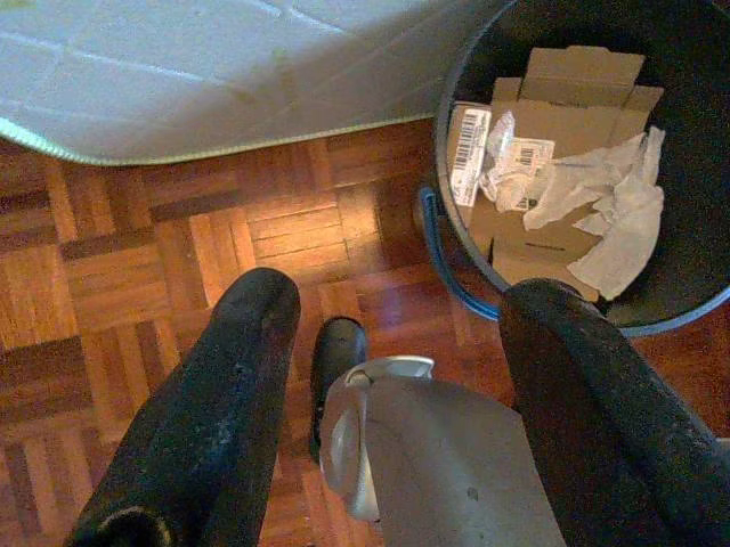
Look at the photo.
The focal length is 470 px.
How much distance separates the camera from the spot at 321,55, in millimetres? Its depth is about 375 mm.
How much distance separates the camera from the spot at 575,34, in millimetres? Its depth is about 398 mm.
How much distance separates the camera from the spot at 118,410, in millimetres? Its depth is about 606 mm.
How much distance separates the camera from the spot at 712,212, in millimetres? Its depth is about 400 mm.
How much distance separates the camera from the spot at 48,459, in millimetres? Its depth is about 599 mm.
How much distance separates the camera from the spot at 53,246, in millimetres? Its depth is about 593 mm.
